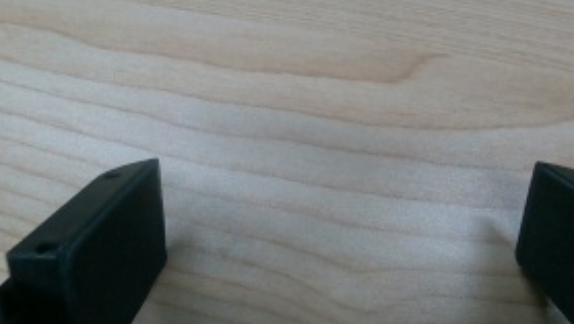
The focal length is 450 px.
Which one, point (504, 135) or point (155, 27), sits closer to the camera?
point (504, 135)

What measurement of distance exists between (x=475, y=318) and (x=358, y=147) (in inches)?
1.88

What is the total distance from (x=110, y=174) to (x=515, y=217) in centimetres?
8.9

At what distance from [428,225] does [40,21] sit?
0.417 ft

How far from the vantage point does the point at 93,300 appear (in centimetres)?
6.5

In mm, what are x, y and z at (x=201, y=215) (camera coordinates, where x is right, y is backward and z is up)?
(-20, -107, -13)

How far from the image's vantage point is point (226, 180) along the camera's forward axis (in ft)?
0.364

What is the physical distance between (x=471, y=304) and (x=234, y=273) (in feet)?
0.171

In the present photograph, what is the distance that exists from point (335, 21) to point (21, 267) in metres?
0.106

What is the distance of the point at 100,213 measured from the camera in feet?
0.222

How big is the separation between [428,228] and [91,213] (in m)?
0.072

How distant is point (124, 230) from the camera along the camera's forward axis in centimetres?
7.3

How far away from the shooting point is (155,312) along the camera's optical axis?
0.318 feet

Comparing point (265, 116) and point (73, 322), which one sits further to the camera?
point (265, 116)

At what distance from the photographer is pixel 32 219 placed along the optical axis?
0.353ft

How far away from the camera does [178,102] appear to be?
4.81 inches

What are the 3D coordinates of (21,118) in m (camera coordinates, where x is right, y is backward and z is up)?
(-0.071, -0.121, 0.012)

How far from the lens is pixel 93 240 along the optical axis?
2.54 inches

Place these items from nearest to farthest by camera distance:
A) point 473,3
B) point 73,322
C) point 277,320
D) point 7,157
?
1. point 73,322
2. point 277,320
3. point 7,157
4. point 473,3

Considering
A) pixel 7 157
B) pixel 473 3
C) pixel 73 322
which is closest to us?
pixel 73 322

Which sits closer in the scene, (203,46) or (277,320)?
(277,320)

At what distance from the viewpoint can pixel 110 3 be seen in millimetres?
140

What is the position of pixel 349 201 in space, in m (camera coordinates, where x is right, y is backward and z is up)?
(0.015, -0.107, -0.009)
